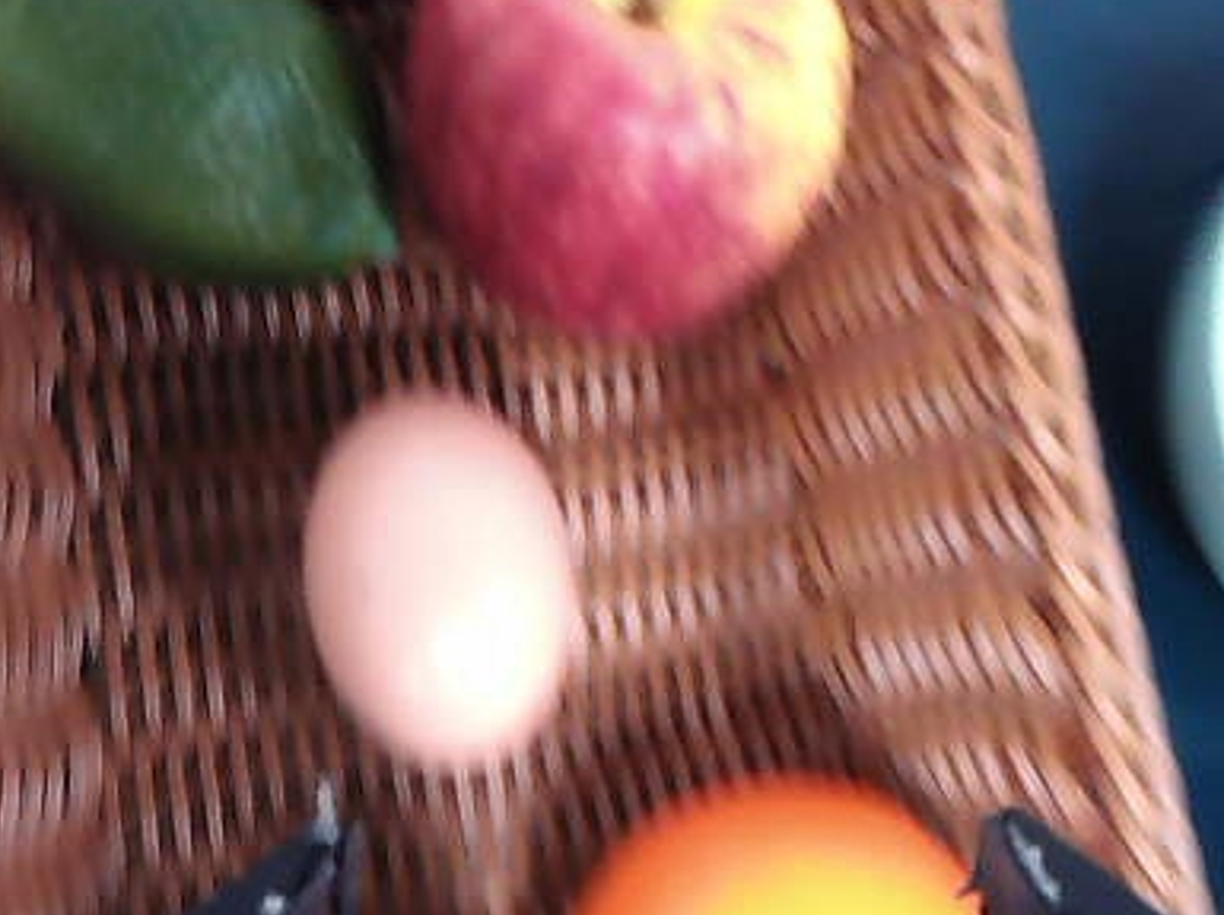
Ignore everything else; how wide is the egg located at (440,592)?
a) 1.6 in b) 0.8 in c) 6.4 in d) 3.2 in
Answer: a
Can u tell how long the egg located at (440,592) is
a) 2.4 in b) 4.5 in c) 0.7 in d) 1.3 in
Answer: a
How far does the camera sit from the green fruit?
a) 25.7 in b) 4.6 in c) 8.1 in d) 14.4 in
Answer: c
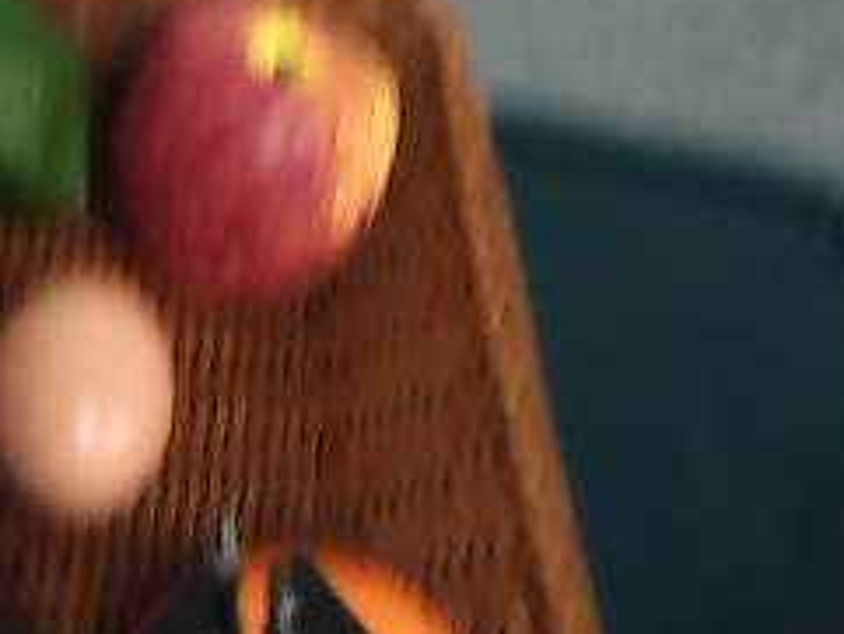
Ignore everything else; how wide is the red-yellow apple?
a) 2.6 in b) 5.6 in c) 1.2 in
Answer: a
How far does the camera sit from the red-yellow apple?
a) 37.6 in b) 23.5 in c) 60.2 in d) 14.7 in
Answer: d
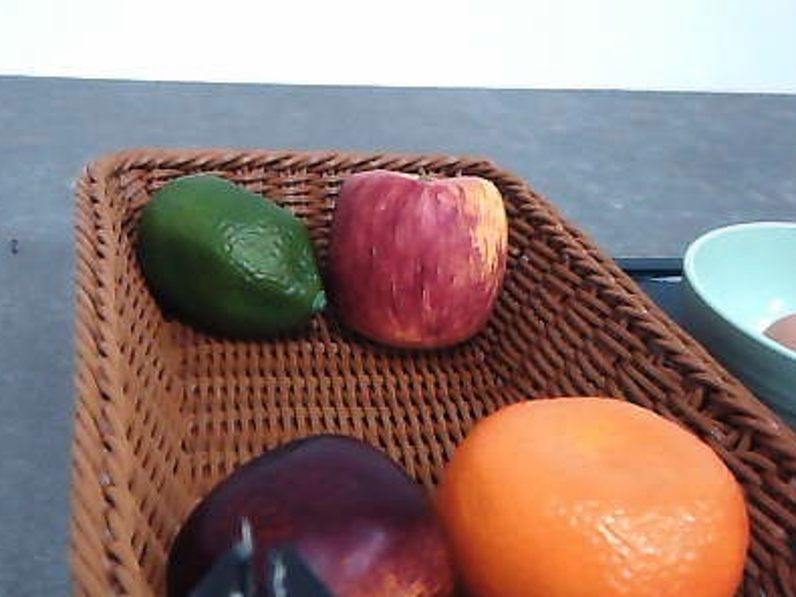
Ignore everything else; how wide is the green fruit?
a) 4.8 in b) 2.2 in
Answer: b
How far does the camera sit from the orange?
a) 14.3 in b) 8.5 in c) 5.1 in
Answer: b
